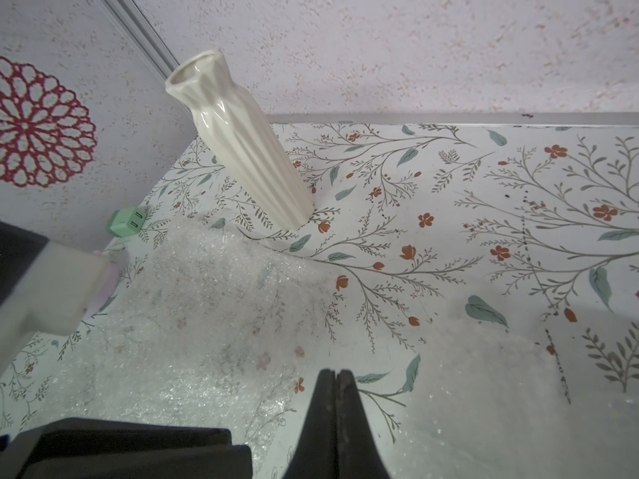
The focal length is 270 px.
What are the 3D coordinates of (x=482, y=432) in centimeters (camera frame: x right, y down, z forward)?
(11.4, 12.6, 18.1)

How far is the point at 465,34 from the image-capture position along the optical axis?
0.978ft

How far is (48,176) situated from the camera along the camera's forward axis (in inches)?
18.40

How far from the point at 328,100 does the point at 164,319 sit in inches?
15.43

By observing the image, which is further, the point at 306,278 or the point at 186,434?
the point at 306,278

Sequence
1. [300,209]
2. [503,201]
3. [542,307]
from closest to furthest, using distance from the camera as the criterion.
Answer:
[542,307] → [503,201] → [300,209]

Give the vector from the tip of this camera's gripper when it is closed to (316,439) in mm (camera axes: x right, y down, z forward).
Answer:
(-7, -4, -30)

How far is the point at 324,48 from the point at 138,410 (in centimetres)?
48.0

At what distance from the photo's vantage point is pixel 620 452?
0.152 meters

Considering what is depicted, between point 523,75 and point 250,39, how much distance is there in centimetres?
39.2

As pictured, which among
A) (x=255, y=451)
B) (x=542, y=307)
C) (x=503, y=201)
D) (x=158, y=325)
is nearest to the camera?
(x=542, y=307)

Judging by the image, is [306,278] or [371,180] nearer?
[306,278]

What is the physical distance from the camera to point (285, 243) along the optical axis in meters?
0.339

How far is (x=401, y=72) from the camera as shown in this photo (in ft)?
1.195

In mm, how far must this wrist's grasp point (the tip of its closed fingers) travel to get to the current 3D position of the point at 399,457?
148

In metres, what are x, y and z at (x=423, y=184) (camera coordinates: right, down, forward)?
(0.122, -0.060, 0.304)

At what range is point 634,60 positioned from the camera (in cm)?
24.8

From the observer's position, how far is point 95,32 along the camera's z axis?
473mm

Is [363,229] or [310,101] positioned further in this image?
[310,101]

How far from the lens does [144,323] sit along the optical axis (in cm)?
35.9

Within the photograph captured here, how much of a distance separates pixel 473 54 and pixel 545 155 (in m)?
0.145

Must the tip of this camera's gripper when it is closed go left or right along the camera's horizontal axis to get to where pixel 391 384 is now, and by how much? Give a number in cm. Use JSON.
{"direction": "right", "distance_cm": 5.3}

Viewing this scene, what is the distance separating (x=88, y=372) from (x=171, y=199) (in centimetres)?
26.1

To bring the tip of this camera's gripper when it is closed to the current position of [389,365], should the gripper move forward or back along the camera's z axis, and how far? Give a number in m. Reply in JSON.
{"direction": "forward", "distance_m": 0.130}

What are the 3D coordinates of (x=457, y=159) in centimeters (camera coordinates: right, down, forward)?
(16.2, -8.7, 30.2)

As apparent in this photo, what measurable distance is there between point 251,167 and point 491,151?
0.863ft

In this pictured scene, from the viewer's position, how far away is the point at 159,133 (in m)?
0.583
